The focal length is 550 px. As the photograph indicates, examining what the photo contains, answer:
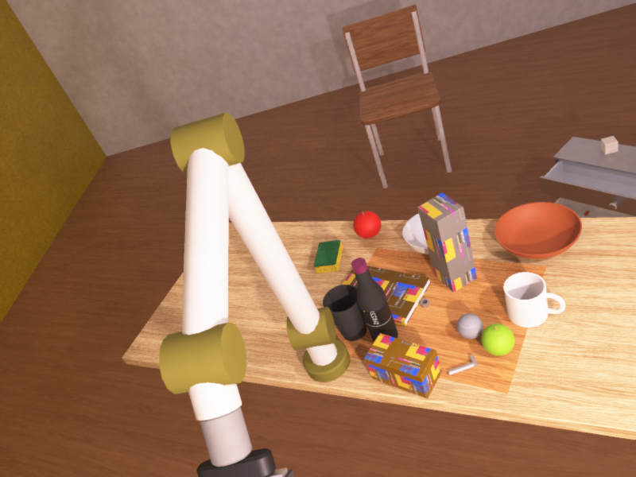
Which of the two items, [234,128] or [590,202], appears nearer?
[234,128]

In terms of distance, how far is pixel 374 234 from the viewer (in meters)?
1.497

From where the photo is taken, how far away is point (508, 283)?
3.795 feet

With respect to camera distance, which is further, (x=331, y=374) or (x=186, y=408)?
(x=186, y=408)

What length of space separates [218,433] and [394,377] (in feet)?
1.683

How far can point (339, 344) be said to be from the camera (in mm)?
1224

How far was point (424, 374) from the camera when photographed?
3.483 feet

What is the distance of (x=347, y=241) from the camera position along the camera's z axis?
1550mm

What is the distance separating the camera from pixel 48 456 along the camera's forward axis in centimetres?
249.7

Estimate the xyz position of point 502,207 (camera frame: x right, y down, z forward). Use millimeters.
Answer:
(947, -161, 2815)

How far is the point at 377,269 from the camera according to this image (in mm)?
1396

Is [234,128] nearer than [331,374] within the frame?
Yes

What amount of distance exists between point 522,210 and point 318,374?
65.2cm

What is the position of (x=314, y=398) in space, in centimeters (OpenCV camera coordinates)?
(-1.5, 66.4, 227.9)

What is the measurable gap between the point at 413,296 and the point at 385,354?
0.216 metres

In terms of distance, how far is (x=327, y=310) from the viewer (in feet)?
3.781

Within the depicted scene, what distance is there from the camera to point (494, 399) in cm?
104.6

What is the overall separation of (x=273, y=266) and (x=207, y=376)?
340 millimetres

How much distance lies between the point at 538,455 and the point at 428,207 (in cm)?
111.9

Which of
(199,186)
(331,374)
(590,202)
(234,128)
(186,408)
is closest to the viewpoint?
(199,186)

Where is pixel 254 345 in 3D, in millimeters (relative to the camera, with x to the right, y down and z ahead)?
(-156, 263, 1354)

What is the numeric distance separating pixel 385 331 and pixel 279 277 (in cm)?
31.9

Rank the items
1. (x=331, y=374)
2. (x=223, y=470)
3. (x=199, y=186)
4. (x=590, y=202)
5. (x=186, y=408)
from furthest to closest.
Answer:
(x=186, y=408), (x=590, y=202), (x=331, y=374), (x=199, y=186), (x=223, y=470)
